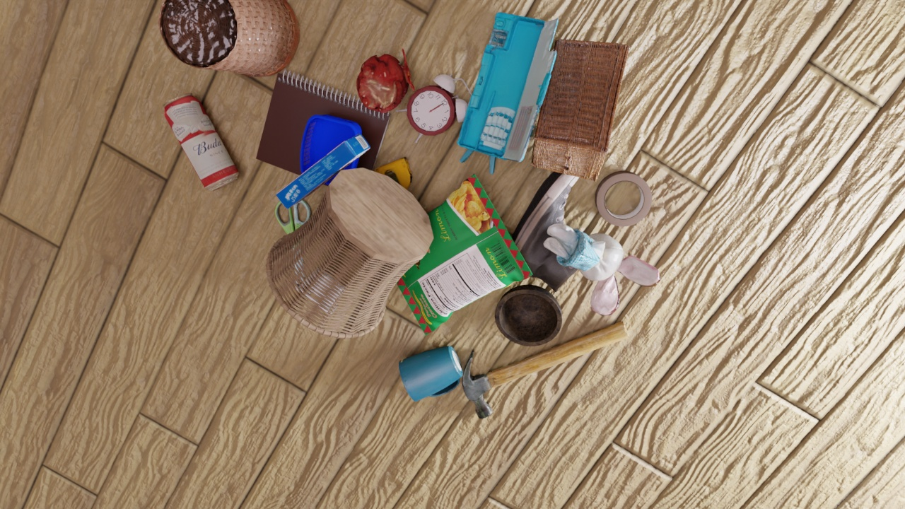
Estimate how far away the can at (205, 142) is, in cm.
116.8
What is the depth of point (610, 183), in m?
1.11
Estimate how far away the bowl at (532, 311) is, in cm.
119.0
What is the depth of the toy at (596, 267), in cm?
106.9
